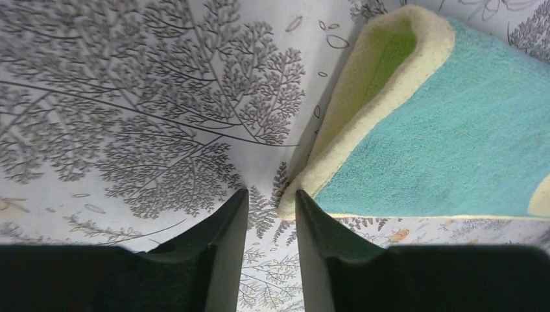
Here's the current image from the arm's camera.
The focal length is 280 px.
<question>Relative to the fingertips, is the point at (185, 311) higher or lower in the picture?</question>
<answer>lower</answer>
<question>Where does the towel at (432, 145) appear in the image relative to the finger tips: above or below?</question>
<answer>above</answer>
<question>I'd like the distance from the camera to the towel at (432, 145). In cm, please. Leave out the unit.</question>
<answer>16.5</answer>
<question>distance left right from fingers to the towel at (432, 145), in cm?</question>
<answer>9.5 to the right</answer>
